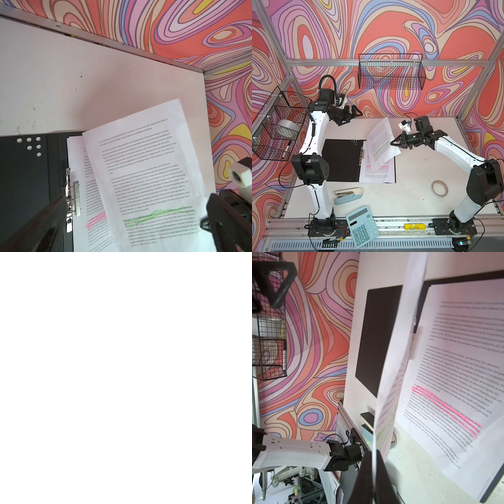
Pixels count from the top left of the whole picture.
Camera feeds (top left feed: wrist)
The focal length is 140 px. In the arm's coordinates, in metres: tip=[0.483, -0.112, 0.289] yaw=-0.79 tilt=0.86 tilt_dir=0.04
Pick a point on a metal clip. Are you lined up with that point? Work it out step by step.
Metal clip: pixel (72, 196)
Going straight down, the gripper lands at: (54, 163)
Offset right in the image ≈ 0.039 m
Offset up in the image ≈ -0.072 m
Image right, in the arm's axes = (cos(yaw), sin(yaw)) = (cos(-0.79), sin(-0.79)) = (0.704, -0.710)
Image up, in the arm's axes = (-sin(yaw), cos(yaw)) = (0.710, 0.704)
Move = offset right × image right + offset up × image up = 0.039 × (0.704, -0.710) + (-0.072) × (0.710, 0.704) = (-0.024, -0.078) m
New position = tip + move = (0.483, -0.112) + (-0.024, -0.078) = (0.459, -0.190) m
Length of the move = √((-0.024)² + (-0.078)²) = 0.082 m
Lined up (within 0.02 m)? 0.082 ≥ 0.02, so no
